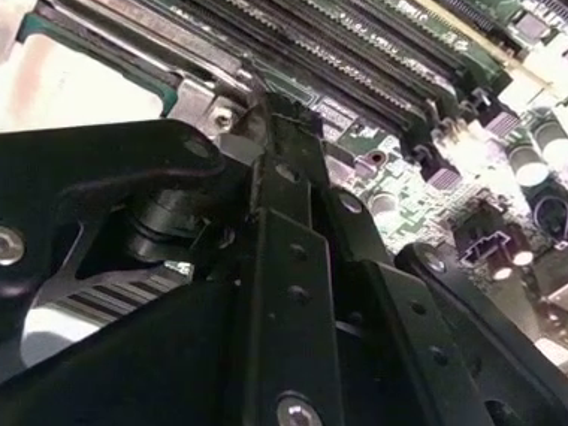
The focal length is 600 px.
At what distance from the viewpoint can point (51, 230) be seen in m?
0.074

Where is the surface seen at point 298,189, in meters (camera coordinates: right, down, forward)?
(0.003, -0.005, 0.118)

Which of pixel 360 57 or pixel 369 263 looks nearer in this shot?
pixel 369 263

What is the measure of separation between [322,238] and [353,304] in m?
0.012

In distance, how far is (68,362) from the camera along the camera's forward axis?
64mm

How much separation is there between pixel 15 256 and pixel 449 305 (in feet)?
0.245

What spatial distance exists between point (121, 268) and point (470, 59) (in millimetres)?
98

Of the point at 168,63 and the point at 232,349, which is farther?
the point at 168,63

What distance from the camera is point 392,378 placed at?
0.276ft

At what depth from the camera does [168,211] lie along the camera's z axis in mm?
105

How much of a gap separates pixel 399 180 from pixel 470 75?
0.041 meters

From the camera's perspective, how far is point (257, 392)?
65 mm

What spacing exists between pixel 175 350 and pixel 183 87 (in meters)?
0.091

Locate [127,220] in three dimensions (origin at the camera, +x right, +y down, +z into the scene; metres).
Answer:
(-0.028, 0.001, 0.105)

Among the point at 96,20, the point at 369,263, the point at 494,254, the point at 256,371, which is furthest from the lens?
the point at 494,254

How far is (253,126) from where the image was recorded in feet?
0.472

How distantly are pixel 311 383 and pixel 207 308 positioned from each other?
0.75 inches

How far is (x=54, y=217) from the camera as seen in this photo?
7.6 centimetres

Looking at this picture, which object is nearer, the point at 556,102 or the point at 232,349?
the point at 232,349

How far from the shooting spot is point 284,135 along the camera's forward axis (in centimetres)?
13.8

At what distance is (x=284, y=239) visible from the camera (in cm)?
9.4

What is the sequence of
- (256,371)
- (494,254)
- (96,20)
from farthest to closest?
1. (494,254)
2. (96,20)
3. (256,371)

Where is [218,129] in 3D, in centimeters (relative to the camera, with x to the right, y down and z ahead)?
(-1.7, -2.2, 15.6)
